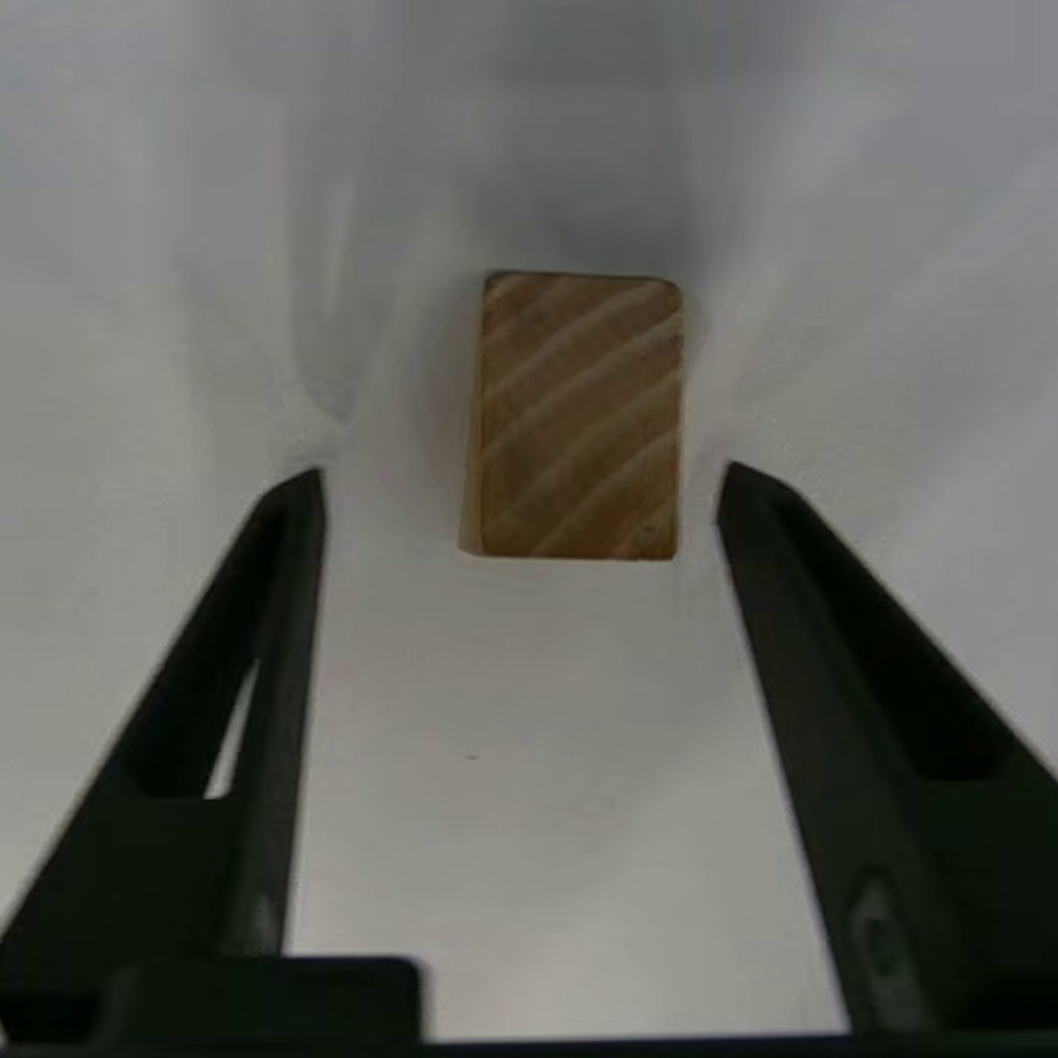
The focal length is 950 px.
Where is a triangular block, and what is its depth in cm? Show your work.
Pixel: (578, 415)
Edge pixels: (568, 559), (580, 275)
Span in the image = √((580 - 568)² + (559 - 275)²) = 284 px
Real span ≈ 3.4 cm
Depth = focal length · real span / span in the image = 950 · 3.4 / 284 = 11.4 cm
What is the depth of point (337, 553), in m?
0.15
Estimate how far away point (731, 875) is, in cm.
24.4
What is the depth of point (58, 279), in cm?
11.4
